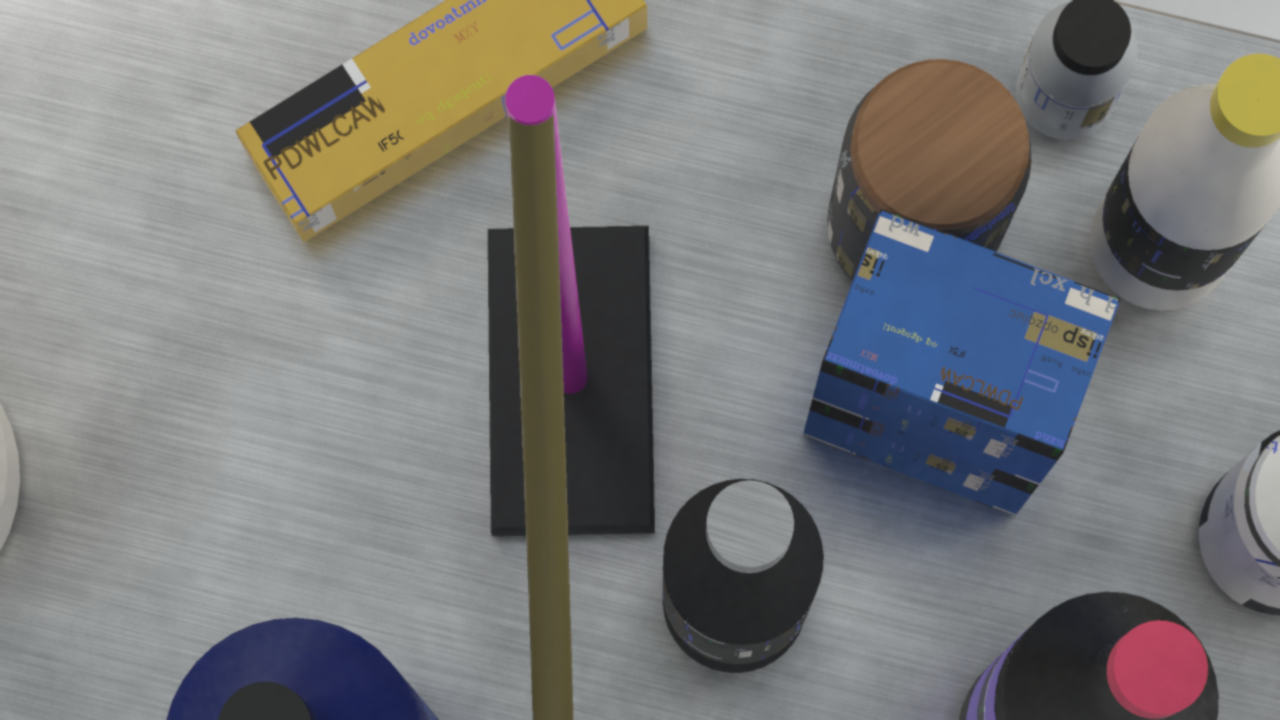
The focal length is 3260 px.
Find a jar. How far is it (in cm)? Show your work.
Pixel: (930, 158)
Edge pixels: (834, 182), (1029, 141)
Apparent span = √((1029 − 834)² + (182 − 141)²) = 199 px
Real span ≈ 8.0 cm
Distance = focal length × real span ÷ apparent span = 3260 × 8.0 ÷ 199 = 131.1 cm
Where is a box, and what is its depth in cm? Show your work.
Pixel: (420, 97)
Edge pixels: (411, 21), (479, 132)
Apparent span = √((479 − 411)² + (132 − 21)²) = 130 px
Real span ≈ 5.5 cm
Distance = focal length × real span ÷ apparent span = 3260 × 5.5 ÷ 130 = 137.9 cm
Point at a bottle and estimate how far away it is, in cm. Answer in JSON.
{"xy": [1099, 666], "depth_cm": 107.9}
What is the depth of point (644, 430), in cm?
134.6
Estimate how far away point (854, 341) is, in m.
1.199
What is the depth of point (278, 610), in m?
1.348
